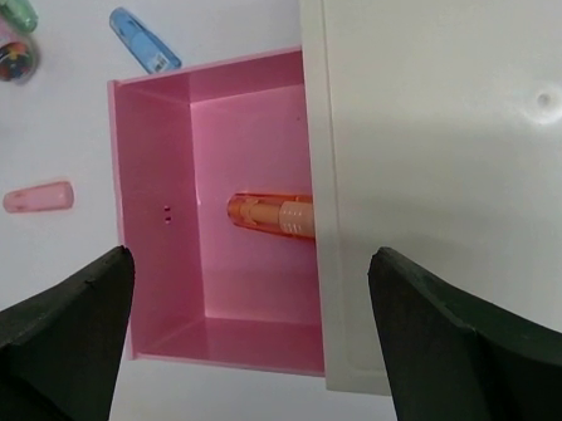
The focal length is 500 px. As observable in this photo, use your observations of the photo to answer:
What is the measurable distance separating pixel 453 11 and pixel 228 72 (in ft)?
0.369

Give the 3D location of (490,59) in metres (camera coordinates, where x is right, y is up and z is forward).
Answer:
(0.079, 0.057, 0.185)

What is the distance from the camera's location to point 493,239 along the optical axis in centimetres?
19.1

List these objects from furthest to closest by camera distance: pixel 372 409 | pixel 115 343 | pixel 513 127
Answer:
pixel 372 409
pixel 513 127
pixel 115 343

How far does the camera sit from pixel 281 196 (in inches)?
11.54

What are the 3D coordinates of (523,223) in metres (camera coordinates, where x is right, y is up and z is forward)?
(0.090, -0.004, 0.187)

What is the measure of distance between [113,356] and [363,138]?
12.8cm

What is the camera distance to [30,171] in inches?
18.87

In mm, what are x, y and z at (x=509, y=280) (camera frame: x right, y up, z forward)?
(86, -26, 191)

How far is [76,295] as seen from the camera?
0.334 ft

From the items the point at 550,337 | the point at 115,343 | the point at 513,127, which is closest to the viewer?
the point at 550,337

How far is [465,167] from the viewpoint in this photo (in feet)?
0.630

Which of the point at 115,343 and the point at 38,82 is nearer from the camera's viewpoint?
the point at 115,343

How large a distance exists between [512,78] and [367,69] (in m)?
0.054

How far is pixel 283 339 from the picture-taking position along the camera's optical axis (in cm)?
27.2

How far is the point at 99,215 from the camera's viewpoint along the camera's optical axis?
45.3 centimetres

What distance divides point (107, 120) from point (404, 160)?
324 mm

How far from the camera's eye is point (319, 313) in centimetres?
29.1

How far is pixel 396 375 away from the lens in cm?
12.5

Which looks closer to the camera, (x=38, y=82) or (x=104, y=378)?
(x=104, y=378)

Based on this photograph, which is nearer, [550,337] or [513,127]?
[550,337]

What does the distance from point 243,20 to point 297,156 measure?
157 mm

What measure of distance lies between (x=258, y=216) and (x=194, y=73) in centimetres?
9.3
